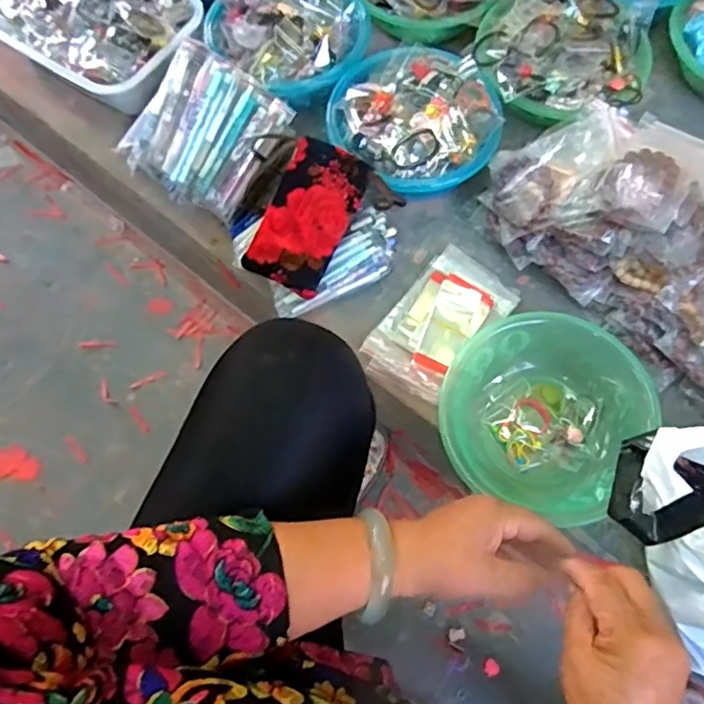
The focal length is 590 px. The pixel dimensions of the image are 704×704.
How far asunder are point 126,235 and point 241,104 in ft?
1.29

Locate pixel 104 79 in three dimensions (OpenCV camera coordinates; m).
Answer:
(-0.330, -0.366, 0.859)

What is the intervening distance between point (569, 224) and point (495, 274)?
113mm

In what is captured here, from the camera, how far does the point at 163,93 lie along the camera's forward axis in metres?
0.77

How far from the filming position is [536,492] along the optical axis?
0.65 metres

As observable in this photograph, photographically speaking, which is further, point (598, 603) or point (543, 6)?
point (543, 6)

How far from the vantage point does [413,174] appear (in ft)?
2.50

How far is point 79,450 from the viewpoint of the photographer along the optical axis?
940 millimetres

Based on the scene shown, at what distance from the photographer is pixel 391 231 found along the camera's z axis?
0.79 metres

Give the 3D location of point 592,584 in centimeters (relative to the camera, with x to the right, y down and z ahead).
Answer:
(15.2, 14.6, 35.0)

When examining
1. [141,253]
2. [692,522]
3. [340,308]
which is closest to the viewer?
[692,522]

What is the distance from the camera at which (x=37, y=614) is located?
29.6 cm

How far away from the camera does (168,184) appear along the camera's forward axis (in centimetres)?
80.9

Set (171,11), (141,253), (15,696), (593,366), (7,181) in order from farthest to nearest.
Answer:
(7,181) → (141,253) → (171,11) → (593,366) → (15,696)

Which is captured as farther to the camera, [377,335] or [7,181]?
[7,181]

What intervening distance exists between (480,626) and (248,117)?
2.410 feet

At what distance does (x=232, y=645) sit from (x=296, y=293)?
0.46 metres

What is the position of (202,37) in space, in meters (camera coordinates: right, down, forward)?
(-0.200, -0.429, 0.859)

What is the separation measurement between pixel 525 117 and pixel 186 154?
0.47m

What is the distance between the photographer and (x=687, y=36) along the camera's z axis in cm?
82.9

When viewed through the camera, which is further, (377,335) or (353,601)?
(377,335)

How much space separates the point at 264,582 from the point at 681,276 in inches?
21.76

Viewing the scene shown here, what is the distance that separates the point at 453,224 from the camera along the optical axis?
0.81 metres
